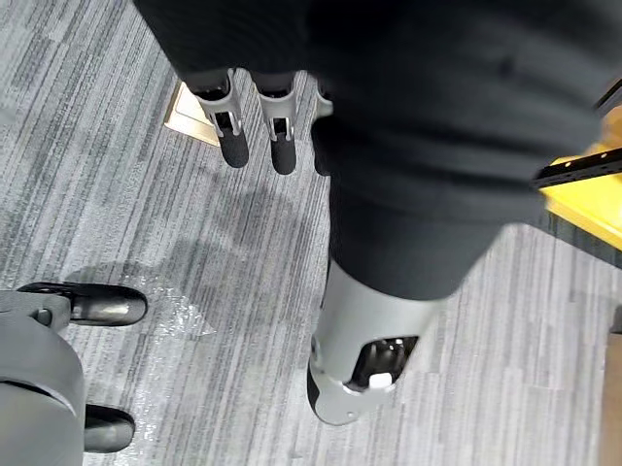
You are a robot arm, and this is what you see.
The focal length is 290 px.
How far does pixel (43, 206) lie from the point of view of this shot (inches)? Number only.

19.3

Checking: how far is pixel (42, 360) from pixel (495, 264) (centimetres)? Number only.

93.4

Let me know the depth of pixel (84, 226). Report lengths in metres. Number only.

0.508

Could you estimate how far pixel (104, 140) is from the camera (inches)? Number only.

20.7

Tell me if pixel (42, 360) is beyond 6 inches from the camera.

Yes.

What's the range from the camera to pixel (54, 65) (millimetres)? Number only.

510

